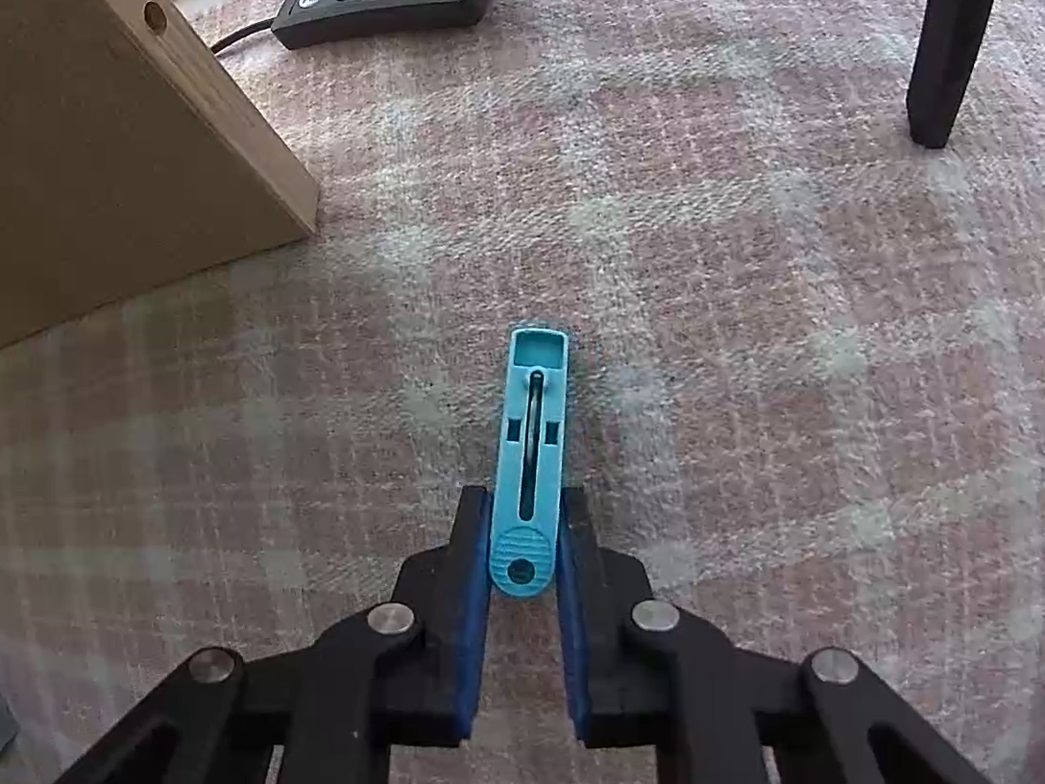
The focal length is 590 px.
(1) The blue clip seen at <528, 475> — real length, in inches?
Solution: 2 in
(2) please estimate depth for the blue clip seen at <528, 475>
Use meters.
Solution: 0.12 m
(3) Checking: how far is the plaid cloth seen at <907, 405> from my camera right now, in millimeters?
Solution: 117 mm
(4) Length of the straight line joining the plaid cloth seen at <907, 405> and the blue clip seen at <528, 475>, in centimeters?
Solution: 9 cm
